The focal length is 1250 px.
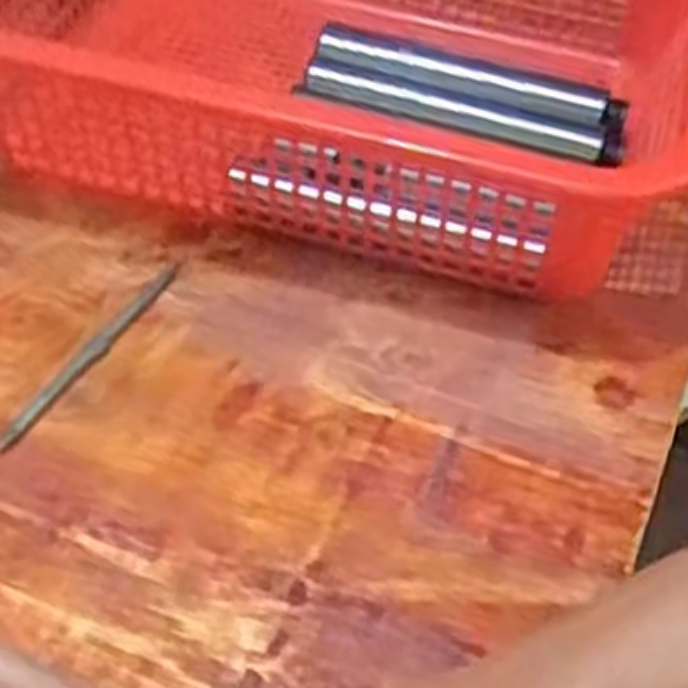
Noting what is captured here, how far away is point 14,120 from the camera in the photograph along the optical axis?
534 millimetres

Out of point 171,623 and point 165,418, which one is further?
point 165,418

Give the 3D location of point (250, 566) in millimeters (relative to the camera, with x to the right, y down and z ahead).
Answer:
(-32, 77, 431)

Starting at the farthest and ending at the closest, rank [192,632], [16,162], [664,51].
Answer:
[664,51] → [16,162] → [192,632]

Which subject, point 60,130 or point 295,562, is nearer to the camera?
point 295,562

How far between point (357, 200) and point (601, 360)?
0.395ft

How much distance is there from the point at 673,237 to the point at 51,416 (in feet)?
0.93

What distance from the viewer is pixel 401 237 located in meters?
0.52

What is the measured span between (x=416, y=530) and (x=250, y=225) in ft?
0.54

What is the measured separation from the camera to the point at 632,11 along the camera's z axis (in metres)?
0.64

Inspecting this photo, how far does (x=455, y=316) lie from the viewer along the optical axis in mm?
524

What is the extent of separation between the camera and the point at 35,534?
1.429ft

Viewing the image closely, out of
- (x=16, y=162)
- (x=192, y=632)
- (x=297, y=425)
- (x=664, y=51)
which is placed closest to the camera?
(x=192, y=632)

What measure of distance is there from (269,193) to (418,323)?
0.271 ft

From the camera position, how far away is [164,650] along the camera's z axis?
16.03 inches

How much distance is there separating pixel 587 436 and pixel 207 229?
0.614 feet

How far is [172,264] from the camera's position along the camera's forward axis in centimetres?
53.3

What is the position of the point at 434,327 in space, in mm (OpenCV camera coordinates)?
(38, -7, 520)

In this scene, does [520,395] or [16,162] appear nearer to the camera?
[520,395]

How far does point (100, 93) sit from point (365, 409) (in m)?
0.16

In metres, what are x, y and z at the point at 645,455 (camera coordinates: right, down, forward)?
(0.116, 0.043, 0.481)

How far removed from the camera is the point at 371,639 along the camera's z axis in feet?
1.37

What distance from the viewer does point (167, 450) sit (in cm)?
46.7
